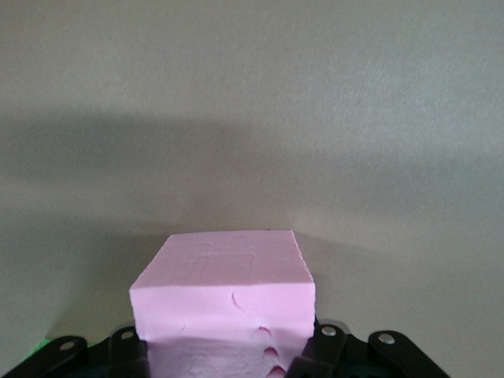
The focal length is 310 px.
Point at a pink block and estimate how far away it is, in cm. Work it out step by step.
Position in the image: (223, 301)
Opposite edges: (131, 304), (313, 304)
Apparent size = 313 - 131 = 182 px
Real size ≈ 6.0 cm
Distance from the camera = focal length · real size / apparent size = 310 · 6.0 / 182 = 10.2 cm
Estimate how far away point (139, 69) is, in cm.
14.3
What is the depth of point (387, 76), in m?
0.143
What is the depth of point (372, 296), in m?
0.165
